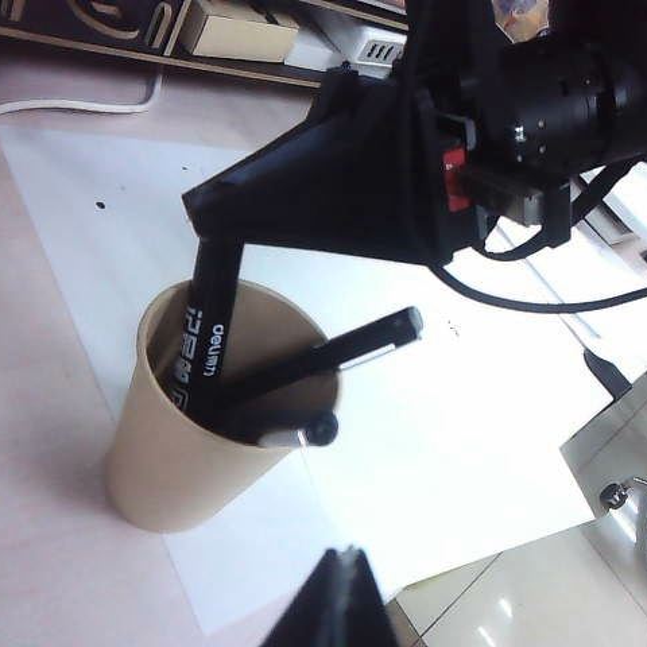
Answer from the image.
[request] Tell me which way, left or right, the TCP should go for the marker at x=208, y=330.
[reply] Left, judging by the image.
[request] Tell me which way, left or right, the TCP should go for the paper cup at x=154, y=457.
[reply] Left, judging by the image.
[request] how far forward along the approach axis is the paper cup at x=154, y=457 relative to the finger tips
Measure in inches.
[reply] Still 3.7 in.
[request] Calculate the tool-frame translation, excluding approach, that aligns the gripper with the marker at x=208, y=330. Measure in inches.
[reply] You'd move 2.4 in left and 1.1 in down.
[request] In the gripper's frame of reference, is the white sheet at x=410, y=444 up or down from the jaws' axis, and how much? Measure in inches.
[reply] Move 6.4 in down.
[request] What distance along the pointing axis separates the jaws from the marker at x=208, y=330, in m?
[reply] Close to 0.122 m.
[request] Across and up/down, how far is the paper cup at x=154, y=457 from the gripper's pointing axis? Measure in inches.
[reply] It's 3.0 in left and 2.3 in down.
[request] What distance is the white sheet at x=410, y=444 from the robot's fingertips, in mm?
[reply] About 276 mm.
